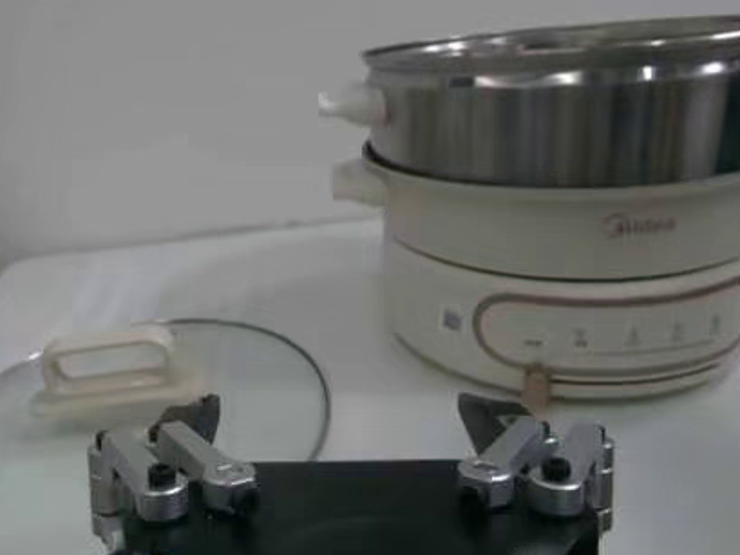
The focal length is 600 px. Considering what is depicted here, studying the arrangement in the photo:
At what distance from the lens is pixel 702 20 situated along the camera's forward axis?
0.498 m

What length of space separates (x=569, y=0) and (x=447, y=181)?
0.484 m

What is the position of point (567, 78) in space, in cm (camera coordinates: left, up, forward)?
(-10.0, 10.3, 31.5)

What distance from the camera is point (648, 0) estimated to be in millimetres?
740

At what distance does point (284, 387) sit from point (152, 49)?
451 mm

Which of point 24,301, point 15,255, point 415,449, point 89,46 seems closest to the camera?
point 415,449

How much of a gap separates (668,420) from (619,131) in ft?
0.609

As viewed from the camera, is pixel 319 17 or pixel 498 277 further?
pixel 319 17

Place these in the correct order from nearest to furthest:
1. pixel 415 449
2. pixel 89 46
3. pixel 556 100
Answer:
pixel 556 100, pixel 415 449, pixel 89 46

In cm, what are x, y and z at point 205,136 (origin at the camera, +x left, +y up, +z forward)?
(20.2, 17.2, 70.6)

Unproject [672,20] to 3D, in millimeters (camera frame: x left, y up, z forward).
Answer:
(-249, 214, 514)

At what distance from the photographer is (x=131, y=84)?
66.8 cm

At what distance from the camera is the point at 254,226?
76.2cm

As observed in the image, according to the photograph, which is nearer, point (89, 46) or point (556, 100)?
point (556, 100)

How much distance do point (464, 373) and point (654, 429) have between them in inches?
4.62

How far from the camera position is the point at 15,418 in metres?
0.407

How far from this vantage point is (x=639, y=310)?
0.366m

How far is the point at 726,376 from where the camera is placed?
0.425m

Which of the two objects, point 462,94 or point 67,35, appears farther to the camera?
point 67,35

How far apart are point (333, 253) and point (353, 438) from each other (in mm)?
315

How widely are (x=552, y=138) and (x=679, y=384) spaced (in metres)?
0.182

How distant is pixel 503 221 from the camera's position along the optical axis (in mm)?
361

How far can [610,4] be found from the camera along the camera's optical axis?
0.733 m
